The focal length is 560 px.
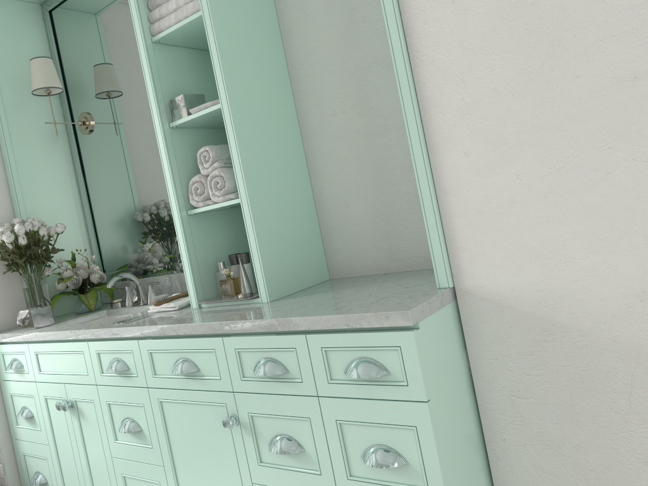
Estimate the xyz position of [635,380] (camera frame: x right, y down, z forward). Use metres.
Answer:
(0.87, 0.45, 1.57)

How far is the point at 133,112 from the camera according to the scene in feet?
11.1

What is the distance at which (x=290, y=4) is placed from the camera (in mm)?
2606

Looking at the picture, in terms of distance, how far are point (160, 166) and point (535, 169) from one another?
2.29 meters

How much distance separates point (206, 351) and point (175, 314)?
1.43 feet

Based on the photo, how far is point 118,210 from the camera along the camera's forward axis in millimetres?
3594

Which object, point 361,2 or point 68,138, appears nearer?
point 361,2

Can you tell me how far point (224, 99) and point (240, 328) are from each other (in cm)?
94

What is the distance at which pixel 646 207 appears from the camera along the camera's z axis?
1.50m

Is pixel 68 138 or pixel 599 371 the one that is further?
pixel 68 138

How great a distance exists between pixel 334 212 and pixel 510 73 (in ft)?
3.78

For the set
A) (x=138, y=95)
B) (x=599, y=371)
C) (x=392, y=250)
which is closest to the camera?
(x=599, y=371)

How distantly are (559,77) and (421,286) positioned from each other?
0.82 meters

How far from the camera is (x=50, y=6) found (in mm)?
3718

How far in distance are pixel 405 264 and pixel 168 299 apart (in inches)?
47.9

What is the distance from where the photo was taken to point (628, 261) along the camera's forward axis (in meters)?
1.54

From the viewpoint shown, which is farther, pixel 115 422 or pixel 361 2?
pixel 115 422

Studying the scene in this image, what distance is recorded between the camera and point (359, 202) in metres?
2.52

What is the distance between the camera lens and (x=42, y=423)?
3.04 m

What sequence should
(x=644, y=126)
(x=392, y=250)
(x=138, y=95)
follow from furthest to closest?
(x=138, y=95)
(x=392, y=250)
(x=644, y=126)

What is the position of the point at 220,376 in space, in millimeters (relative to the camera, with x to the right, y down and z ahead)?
(-395, 600, 2139)

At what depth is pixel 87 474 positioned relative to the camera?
2.83 meters

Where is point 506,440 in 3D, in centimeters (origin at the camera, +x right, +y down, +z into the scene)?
(59, 71, 182)
